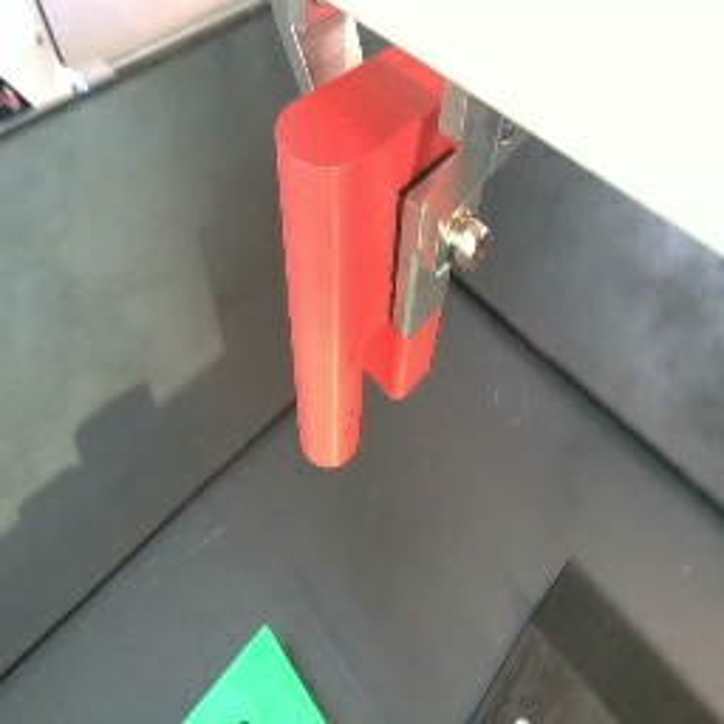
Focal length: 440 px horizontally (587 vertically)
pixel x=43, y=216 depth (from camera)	273 mm
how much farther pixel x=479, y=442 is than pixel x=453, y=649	69 mm
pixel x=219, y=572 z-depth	308 mm
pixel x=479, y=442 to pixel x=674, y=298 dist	167 mm
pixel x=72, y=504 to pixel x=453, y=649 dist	258 mm
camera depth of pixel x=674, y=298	331 mm
